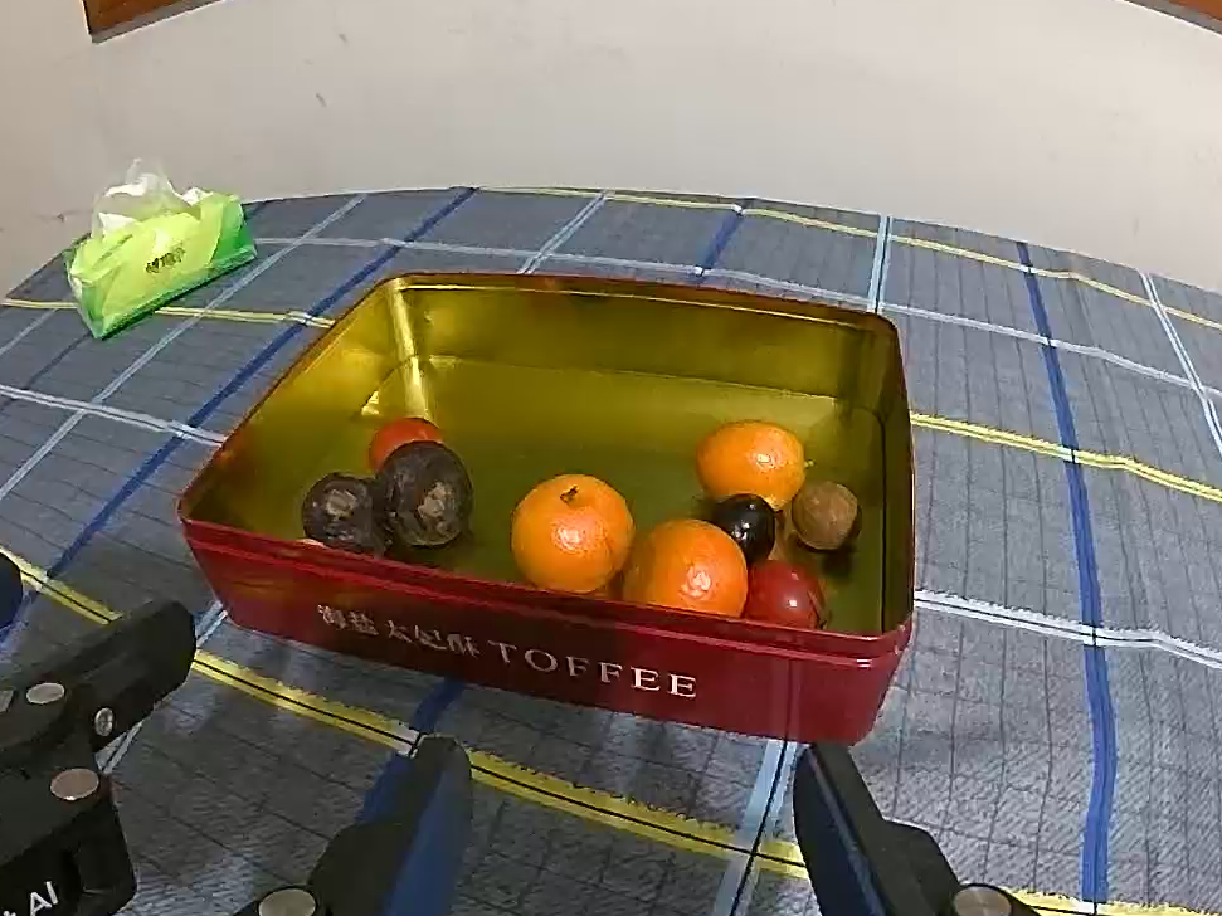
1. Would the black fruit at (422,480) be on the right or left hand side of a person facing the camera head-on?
right
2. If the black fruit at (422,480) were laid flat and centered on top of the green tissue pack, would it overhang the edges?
no
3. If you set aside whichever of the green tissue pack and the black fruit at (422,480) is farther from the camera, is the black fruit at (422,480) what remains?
yes
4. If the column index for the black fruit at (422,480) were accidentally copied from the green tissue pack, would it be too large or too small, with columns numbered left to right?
too small
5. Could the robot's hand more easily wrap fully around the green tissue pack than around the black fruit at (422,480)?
no
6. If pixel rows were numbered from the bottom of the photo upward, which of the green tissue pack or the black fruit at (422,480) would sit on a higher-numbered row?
the green tissue pack
